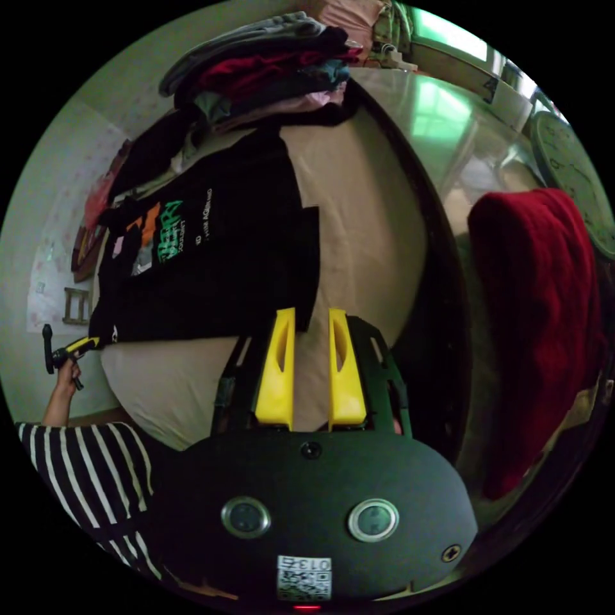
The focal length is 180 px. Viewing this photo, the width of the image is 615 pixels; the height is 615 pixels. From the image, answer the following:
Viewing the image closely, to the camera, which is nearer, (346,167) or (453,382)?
(453,382)

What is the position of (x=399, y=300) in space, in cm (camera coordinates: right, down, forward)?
(11.2, -1.6, 21.1)

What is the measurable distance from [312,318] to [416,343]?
13.5 cm

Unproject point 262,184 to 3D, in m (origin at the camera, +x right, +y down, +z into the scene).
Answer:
(-0.081, -0.221, 0.256)

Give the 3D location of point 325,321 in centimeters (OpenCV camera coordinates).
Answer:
(1.9, 1.1, 22.4)

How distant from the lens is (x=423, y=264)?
0.679 ft

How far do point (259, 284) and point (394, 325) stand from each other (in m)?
0.185

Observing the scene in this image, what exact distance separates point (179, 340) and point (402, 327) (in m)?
0.351

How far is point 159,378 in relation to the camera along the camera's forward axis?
0.891ft

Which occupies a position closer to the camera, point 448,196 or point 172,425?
point 448,196

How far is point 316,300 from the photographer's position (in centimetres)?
22.9

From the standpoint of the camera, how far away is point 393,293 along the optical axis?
0.213 m

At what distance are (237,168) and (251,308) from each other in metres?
0.286

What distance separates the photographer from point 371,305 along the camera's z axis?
217mm

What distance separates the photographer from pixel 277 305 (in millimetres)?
230

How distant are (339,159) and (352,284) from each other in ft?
0.754

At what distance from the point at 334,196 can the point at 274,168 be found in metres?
0.128

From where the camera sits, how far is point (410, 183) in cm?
21.5

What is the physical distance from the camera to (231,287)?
249 millimetres

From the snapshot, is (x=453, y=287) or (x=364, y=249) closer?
(x=453, y=287)

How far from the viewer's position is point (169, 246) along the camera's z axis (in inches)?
11.47
